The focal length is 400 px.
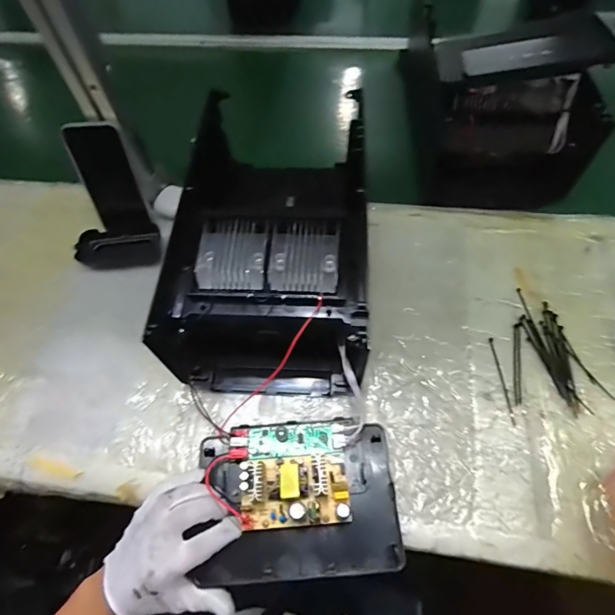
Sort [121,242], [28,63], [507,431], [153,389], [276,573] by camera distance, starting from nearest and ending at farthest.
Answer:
[276,573] → [507,431] → [153,389] → [121,242] → [28,63]

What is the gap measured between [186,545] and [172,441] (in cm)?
11.0

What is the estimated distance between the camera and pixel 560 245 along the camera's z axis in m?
0.527

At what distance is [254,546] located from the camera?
0.366m

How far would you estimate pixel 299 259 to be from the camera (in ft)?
1.305

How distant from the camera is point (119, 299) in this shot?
529 mm

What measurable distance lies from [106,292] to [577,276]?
1.980ft

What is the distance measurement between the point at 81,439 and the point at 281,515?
235 millimetres

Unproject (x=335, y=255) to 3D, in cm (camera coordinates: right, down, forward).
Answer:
(2.8, -5.2, 40.7)

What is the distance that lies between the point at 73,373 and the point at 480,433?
46.8 cm

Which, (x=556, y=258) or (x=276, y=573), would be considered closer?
(x=276, y=573)

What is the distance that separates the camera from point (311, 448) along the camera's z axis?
400 millimetres

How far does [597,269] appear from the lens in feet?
1.641

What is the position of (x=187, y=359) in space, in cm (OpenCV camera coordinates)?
(-12.7, 5.5, 42.6)

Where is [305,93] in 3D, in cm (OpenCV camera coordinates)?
(-0.5, -45.0, 85.2)

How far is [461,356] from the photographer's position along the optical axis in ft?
1.515

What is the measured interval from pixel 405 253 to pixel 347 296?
179mm

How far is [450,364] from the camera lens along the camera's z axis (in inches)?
18.06

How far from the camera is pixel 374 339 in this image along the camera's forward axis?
0.481m

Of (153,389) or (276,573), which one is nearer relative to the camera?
(276,573)

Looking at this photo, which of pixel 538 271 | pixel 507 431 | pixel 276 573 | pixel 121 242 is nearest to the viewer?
pixel 276 573

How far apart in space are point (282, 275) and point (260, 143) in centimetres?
57.7
